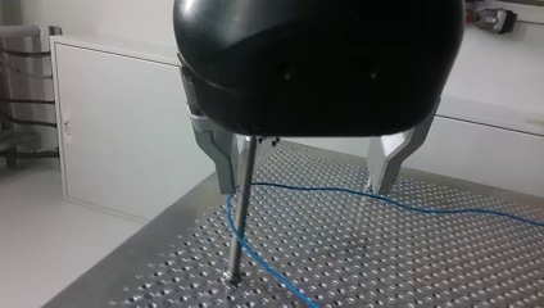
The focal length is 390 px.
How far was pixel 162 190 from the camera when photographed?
1.566m

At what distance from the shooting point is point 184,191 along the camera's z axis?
1541mm

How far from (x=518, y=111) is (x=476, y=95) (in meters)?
0.138

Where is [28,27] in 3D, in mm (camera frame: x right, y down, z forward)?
(-1093, -612, 1720)

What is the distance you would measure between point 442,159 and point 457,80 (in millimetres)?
329

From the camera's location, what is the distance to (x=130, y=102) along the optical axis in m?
1.465

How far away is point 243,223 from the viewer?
1.243ft

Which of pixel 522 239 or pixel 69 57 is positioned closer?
pixel 522 239

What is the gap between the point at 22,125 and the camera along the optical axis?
6.225ft

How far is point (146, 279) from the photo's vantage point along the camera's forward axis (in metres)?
0.387

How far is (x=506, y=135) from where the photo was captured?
3.709 feet

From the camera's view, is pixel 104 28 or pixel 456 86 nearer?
pixel 456 86

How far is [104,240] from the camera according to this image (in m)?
1.506

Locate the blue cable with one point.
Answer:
(399, 204)

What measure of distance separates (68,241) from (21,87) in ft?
2.789

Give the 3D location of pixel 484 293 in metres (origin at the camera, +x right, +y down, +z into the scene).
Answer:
(0.236, 0.144, 0.444)

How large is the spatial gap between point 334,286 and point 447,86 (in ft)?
3.808

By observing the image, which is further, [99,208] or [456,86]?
[99,208]
